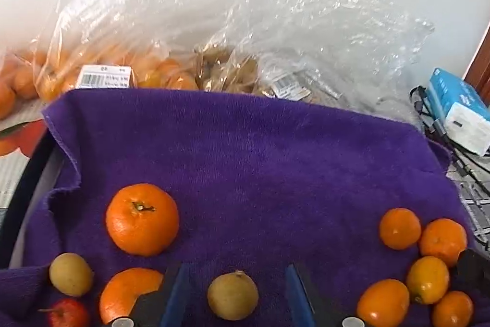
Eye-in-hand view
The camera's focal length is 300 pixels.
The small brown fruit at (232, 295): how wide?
To grasp the small brown fruit at (232, 295), the gripper must open about 2.7 cm.
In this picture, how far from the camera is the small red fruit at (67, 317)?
In camera coordinates, the small red fruit at (67, 317) has a depth of 12.2 cm.
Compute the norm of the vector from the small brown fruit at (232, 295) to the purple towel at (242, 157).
Between the small brown fruit at (232, 295) and the purple towel at (242, 157), the distance is 12.1 cm.
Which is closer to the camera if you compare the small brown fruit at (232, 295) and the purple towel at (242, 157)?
Of the small brown fruit at (232, 295) and the purple towel at (242, 157), the camera is closer to the small brown fruit.
